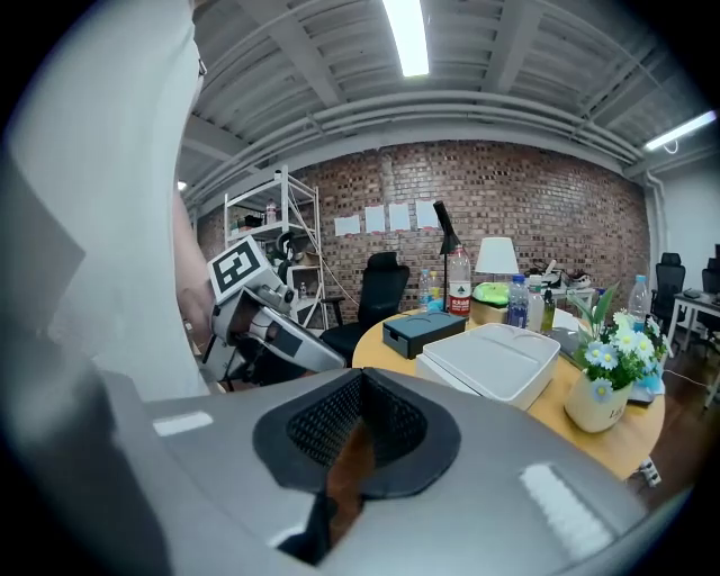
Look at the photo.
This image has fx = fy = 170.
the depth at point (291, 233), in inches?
~37.5 in
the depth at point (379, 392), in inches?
~3.4 in
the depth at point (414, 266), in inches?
~65.8 in
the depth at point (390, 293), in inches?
~54.4 in
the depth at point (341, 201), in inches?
~68.7 in
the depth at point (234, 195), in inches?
~83.9 in
